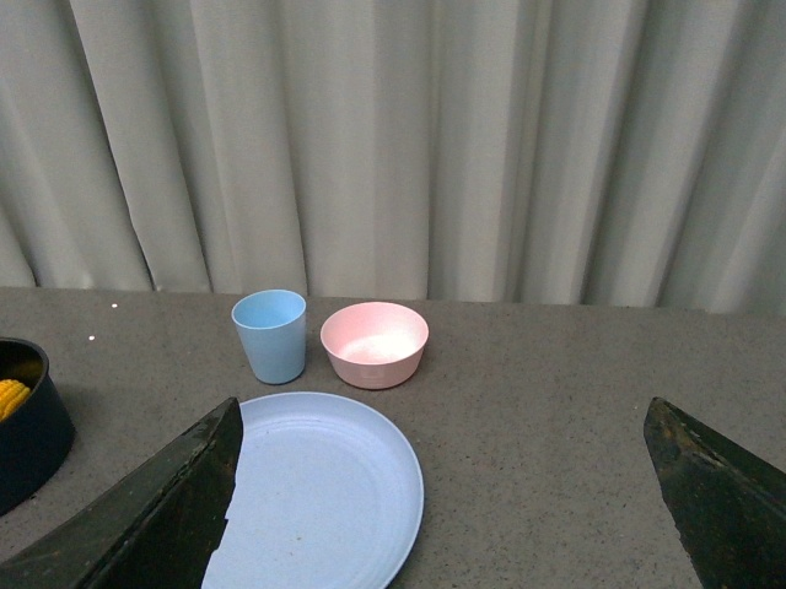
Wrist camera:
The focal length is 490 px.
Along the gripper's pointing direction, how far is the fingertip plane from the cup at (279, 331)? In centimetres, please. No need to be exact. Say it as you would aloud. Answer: Thirty-three centimetres
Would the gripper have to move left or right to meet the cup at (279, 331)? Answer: Left
